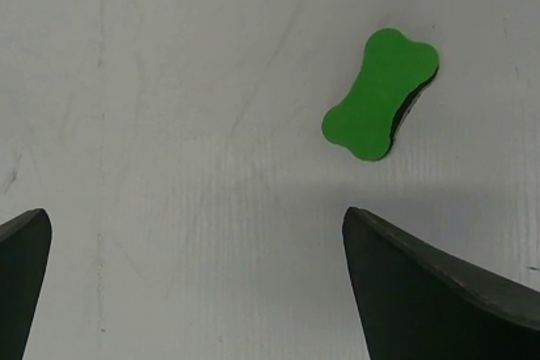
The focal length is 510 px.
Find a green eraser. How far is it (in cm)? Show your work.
Pixel: (400, 64)
Edge pixels: (349, 149), (412, 40)
Size in the image = sqrt((412 - 349)^2 + (149 - 40)^2) = 126 px
Real size: about 6.8 cm
Distance = focal length * real size / size in the image = 510 * 6.8 / 126 = 27.5 cm
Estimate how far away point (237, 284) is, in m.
0.337
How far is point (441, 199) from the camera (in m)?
0.281
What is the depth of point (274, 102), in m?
0.331
